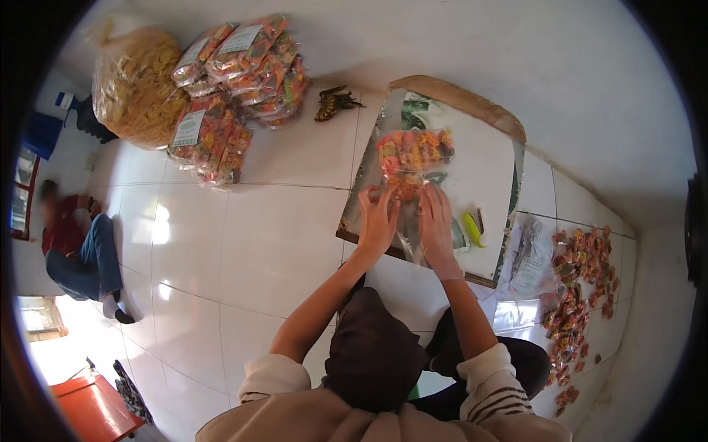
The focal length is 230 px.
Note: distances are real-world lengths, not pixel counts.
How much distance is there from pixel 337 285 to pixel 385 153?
26.8cm

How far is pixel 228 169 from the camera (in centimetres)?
57.4

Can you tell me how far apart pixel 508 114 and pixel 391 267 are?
515 millimetres

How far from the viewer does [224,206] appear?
1371 millimetres

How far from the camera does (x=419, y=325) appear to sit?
2.012 ft

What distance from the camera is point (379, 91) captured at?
2.161 ft

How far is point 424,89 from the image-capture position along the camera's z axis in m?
0.46

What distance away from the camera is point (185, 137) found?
423 millimetres

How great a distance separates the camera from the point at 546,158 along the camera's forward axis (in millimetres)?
631

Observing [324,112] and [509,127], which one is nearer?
[509,127]

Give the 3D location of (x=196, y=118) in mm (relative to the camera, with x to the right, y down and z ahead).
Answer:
(-419, -290, 425)

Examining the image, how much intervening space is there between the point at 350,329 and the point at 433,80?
52.4 cm

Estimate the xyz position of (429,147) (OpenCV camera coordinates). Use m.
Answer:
(0.148, -0.168, 0.425)

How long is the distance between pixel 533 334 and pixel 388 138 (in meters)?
0.86

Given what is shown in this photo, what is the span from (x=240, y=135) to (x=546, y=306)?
119.3 cm

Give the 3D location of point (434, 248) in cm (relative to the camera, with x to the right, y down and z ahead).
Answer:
(13.9, 3.3, 39.2)

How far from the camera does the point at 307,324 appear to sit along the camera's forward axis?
0.31 m

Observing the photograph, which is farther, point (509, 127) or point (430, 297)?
point (430, 297)

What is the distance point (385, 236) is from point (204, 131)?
51.4cm

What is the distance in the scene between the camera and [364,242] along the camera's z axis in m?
0.40
